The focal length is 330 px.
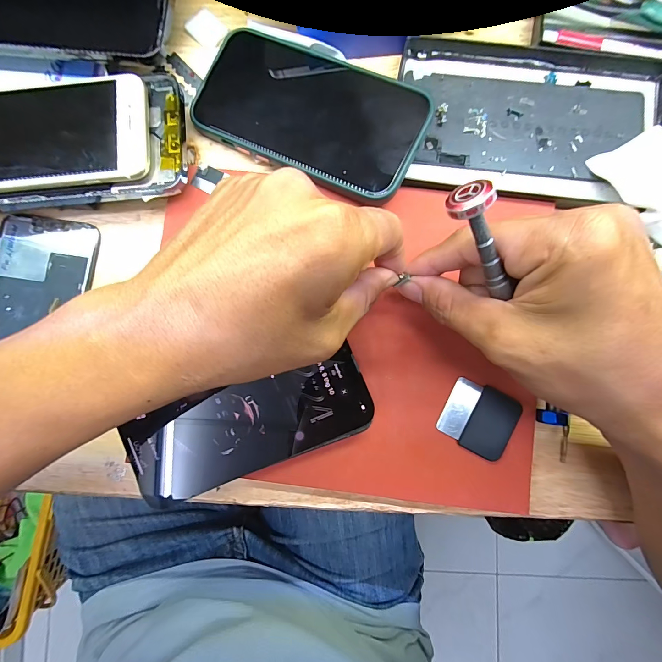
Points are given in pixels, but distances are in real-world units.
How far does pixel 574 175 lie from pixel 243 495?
0.297m

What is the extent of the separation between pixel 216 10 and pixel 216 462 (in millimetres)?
305

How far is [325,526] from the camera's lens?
0.323 metres

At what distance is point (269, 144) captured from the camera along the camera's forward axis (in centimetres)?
20.8

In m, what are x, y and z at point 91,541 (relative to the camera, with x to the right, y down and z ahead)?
(-0.267, 0.234, 0.366)

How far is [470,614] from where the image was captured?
2.831ft

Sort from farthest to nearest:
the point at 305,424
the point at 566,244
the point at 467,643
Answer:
the point at 467,643
the point at 305,424
the point at 566,244

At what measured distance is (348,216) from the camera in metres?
0.108

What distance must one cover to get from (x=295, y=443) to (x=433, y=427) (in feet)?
0.277

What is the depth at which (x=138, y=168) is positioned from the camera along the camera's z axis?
7.68 inches

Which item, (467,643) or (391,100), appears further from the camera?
(467,643)

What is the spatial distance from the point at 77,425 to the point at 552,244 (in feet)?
0.590

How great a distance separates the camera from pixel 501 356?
144mm

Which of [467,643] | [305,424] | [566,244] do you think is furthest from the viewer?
[467,643]

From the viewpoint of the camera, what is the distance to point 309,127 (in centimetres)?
20.6

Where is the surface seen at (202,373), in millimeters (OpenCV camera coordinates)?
(-47, 15, 120)

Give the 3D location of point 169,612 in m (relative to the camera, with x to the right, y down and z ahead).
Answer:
(-0.146, 0.255, 0.298)

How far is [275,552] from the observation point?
0.338m

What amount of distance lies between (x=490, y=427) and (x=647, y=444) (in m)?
0.075

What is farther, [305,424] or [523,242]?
[305,424]

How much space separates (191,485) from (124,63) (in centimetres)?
28.9

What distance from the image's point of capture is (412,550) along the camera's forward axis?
0.363m

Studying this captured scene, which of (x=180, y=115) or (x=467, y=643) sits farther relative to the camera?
(x=467, y=643)
